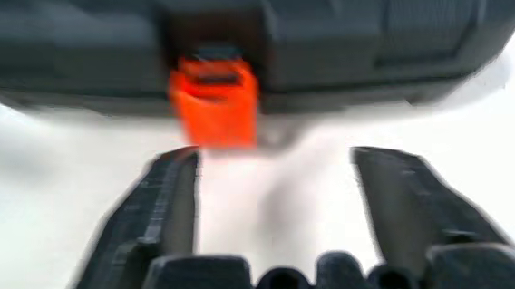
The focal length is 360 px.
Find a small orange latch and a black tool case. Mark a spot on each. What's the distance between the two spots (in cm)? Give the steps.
Small orange latch: at (214, 91), depth ≈ 11.4 cm
Black tool case: at (341, 19), depth ≈ 10.8 cm
Offset across the image ≈ 4.4 cm
Depth offset = 11.4 − 10.8 = 0.6 cm
Distance = √(offset across the image² + depth offset²) = √(4.4² + 0.6²) = 4.4 cm
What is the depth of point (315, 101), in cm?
13.9
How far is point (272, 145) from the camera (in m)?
0.153
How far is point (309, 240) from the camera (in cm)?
13.5
